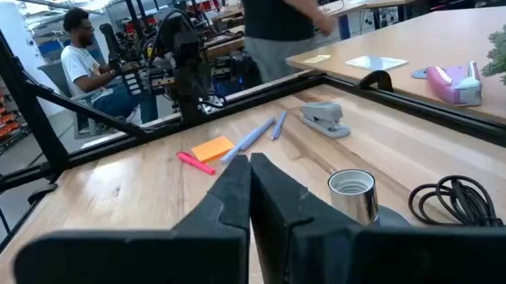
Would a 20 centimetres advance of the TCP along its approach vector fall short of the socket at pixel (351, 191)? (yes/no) No.
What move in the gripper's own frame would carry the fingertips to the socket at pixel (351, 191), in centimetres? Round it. Right 11 centimetres / down 10 centimetres / forward 13 centimetres.
